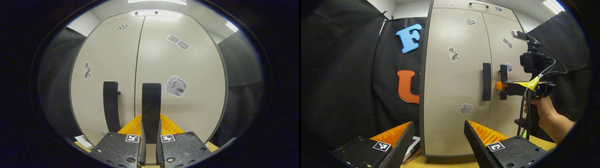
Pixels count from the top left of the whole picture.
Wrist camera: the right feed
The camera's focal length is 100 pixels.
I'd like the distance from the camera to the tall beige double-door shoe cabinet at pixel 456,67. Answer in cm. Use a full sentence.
Looking through the camera, the tall beige double-door shoe cabinet at pixel 456,67 is about 33.7 centimeters away.
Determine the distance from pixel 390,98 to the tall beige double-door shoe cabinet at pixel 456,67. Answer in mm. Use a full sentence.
Between pixel 390,98 and the tall beige double-door shoe cabinet at pixel 456,67, the distance is 601 millimeters.
